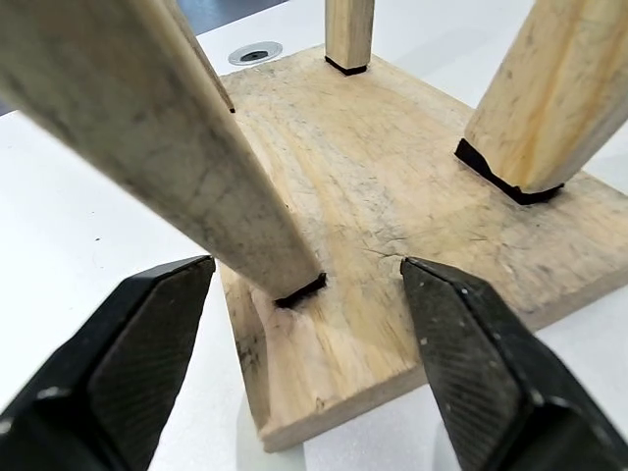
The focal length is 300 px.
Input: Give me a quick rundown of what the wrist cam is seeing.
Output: A pale wooden board lies flat with several wooden legs meeting its top face, with black material where they touch it. Two black gripper fingers reach in from the bottom of the frame, on either side of the board's near end.
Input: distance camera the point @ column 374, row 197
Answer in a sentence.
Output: Its depth is about 12.6 cm.
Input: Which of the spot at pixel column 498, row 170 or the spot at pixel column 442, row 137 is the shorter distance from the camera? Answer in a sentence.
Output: The closer one is the spot at pixel column 498, row 170.
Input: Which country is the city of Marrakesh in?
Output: Marrakesh is in Morocco.
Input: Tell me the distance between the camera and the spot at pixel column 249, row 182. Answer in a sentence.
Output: I'd estimate 6.4 cm.
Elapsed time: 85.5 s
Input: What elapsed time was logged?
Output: The logged elapsed time is 85.5 s.
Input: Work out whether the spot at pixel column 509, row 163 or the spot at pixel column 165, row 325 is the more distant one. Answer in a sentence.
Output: The more distant is the spot at pixel column 509, row 163.
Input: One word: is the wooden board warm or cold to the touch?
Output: Unknown
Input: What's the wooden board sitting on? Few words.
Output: A smooth white surface
